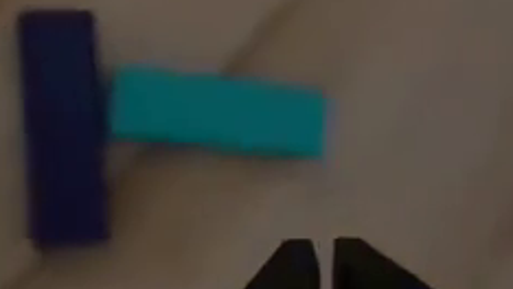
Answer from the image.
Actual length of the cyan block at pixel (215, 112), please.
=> 3.0 in
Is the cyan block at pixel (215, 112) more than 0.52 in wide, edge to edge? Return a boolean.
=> True
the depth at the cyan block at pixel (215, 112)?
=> 9.4 in
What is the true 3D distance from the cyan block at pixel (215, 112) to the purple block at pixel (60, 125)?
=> 2.0 in
